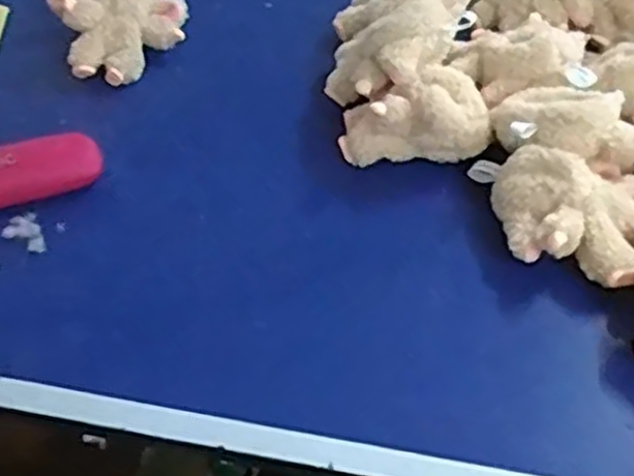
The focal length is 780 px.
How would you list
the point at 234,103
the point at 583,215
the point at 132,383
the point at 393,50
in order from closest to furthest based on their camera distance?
the point at 132,383 < the point at 583,215 < the point at 393,50 < the point at 234,103

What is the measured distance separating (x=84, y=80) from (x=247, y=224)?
23.0 cm

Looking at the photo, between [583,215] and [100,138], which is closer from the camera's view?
[583,215]

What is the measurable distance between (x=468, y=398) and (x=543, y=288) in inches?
3.81

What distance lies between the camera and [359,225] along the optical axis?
57.6cm

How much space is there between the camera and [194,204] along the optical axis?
57.9 cm

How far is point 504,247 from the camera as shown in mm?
561

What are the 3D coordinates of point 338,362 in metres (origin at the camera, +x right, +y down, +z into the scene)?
(0.014, 0.081, 0.518)

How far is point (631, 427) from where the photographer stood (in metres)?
0.492

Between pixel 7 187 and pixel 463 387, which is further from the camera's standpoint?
pixel 7 187

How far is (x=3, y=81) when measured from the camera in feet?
2.288

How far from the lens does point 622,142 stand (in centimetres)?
57.4

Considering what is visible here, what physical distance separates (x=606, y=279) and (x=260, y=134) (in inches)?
11.39

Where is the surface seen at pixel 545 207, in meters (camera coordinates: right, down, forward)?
(0.159, -0.022, 0.551)

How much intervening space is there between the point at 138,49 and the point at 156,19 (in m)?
0.037

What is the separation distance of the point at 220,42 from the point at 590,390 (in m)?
0.428

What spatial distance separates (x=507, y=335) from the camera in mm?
530

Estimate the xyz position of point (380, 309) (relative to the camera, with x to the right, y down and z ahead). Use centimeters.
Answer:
(4.2, 4.8, 53.2)

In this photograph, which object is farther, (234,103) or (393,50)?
(234,103)

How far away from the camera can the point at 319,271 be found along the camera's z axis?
1.778 ft

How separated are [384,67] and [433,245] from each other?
5.78 inches

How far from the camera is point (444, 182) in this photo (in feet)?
1.982

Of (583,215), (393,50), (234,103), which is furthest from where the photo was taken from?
(234,103)
